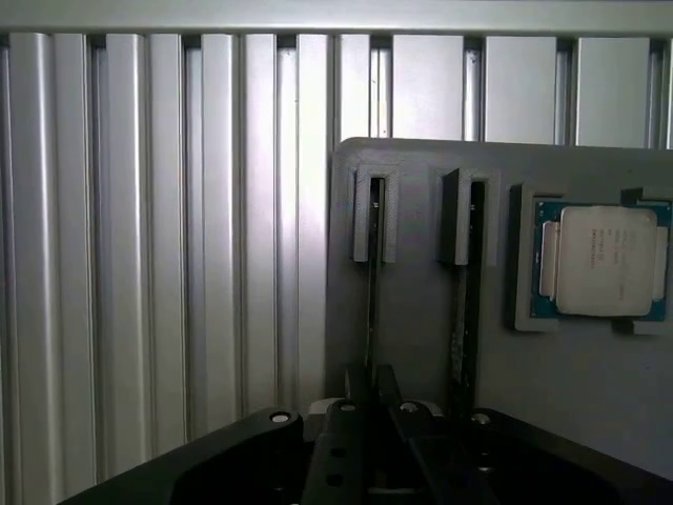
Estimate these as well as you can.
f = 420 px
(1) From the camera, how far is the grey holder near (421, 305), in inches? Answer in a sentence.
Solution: From the viewpoint of this photo, the grey holder near (421, 305) is 6.6 inches away.
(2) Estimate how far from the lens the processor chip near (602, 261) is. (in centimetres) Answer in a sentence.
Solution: The estimated depth of the processor chip near (602, 261) from the camera is 15.6 centimetres.
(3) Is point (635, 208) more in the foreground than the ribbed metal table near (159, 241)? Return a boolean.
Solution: True
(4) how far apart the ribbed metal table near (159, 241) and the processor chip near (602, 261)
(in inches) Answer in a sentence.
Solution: The vector from the ribbed metal table near (159, 241) to the processor chip near (602, 261) has a length of 7.1 inches.
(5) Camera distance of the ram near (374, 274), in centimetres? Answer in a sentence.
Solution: The z-distance from the camera to the ram near (374, 274) is 15.7 centimetres.
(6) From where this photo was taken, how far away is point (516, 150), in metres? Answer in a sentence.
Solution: From where the picture was taken, point (516, 150) is about 0.168 metres away.
